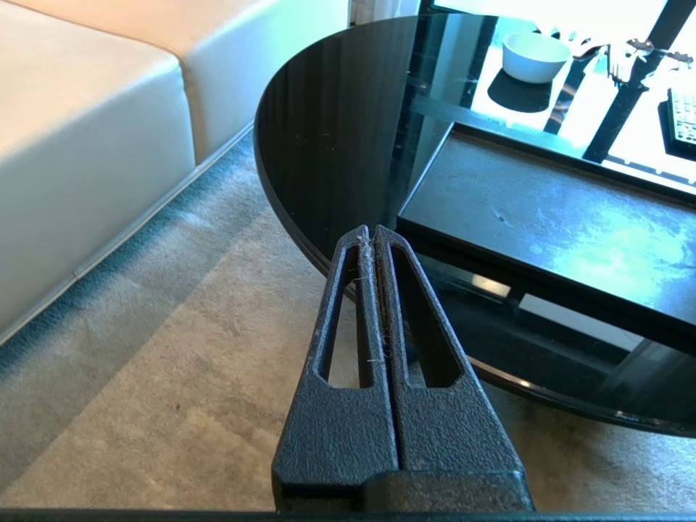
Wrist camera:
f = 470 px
**In this picture, how far from the camera is the point at 221,396? Report lengths in centimetres. Leave out the unit.**
85.2

**What depth does the camera see the point at 278,28 at? Report lengths in centimetres. Leave out the unit.**
118.2

**What's the distance to the point at 565,127 from the camera position? Report lengths in centimetres. Leave out the unit.**
75.9

**How far apart, point to point, are the point at 500,90 and the point at 565,127? Report lengths in centimetres. Leave out the unit.**
13.2

**Tell me how far into the scene the point at 500,90 sits, measured from the camera. Report lengths in centimetres. Leave out the unit.**
82.4

**Tell me the distance from the camera to the point at 96,351. Report lengths in centimetres. Leave out the unit.**
89.5

